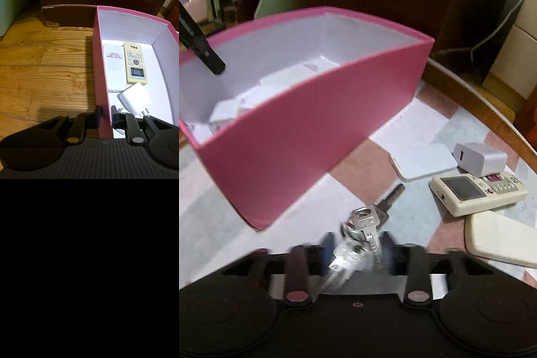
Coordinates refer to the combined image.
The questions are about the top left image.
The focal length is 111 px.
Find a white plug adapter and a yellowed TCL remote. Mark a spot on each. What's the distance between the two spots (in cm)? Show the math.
White plug adapter: at (134, 100), depth ≈ 21.3 cm
Yellowed TCL remote: at (136, 63), depth ≈ 26.3 cm
Difference in the image plane ≈ 8.4 cm
Depth difference = 26.3 − 21.3 = 5.0 cm
Total distance = √(difference in the image plane² + depth difference²) = √(8.4² + 5.0²) = 9.8 cm
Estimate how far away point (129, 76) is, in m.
0.24
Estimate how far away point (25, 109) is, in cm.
19.7
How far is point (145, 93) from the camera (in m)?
0.22
